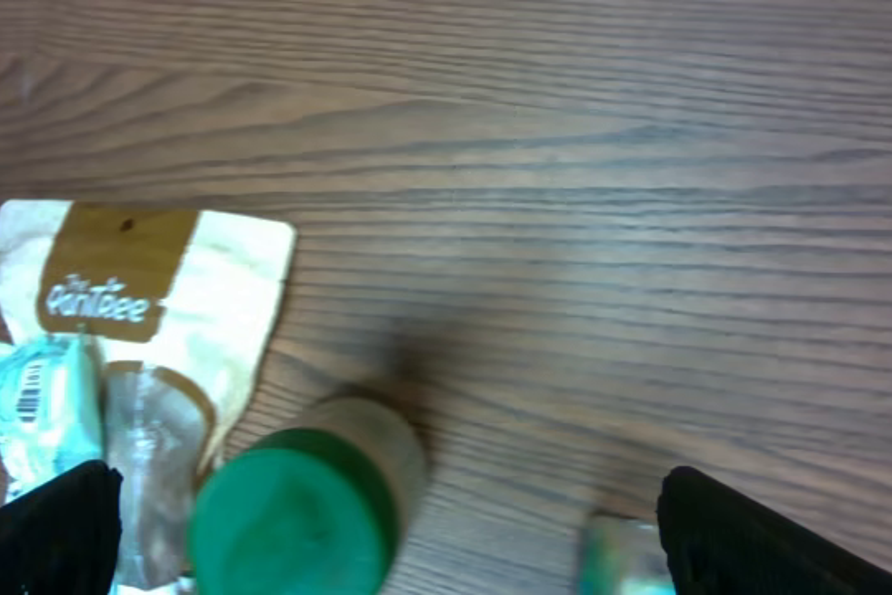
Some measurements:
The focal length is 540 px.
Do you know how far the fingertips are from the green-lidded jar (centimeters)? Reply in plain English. 8.0 centimeters, roughly.
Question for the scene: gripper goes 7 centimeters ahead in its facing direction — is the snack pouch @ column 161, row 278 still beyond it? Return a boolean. True
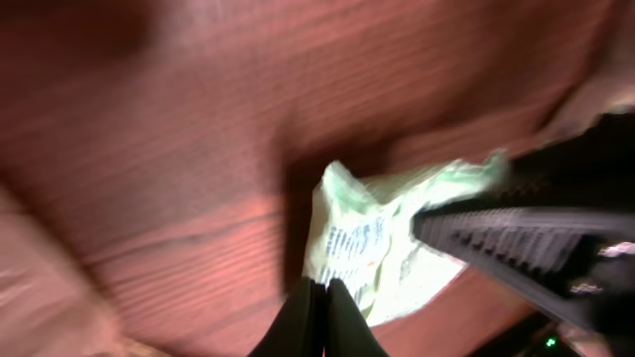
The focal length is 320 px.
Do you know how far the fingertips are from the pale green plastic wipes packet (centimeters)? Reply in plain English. 8.0 centimeters, roughly.
